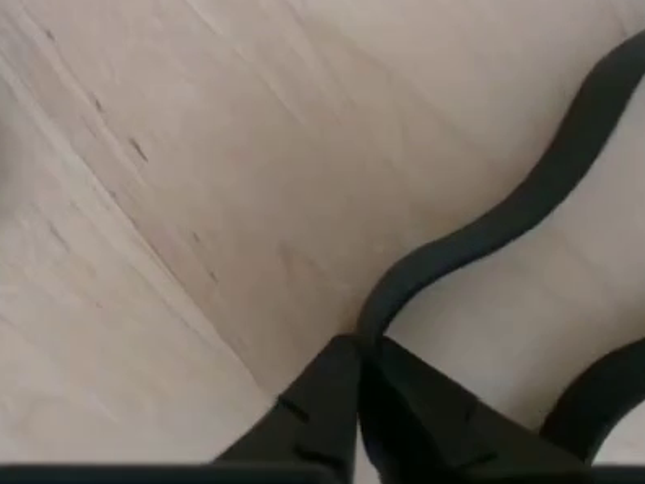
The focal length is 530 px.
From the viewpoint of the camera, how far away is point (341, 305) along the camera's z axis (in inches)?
4.05

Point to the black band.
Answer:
(390,308)

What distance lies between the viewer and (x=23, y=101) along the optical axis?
0.09 metres

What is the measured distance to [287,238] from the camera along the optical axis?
99 mm

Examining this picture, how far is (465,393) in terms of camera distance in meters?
0.08

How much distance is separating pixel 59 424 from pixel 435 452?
7.9cm

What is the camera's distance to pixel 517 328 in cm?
10.7

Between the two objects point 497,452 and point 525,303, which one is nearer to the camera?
point 497,452

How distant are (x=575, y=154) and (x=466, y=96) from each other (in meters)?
0.02

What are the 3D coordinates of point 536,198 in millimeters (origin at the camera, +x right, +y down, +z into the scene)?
(40, -8, 99)

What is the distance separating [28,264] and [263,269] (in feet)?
0.14

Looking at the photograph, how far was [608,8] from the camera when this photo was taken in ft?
0.31

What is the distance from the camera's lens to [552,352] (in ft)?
0.36

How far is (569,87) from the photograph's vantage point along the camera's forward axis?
0.10 m

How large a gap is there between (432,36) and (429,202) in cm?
2.9

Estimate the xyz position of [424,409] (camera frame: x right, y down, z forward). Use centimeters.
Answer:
(1.4, 2.3, 7.2)
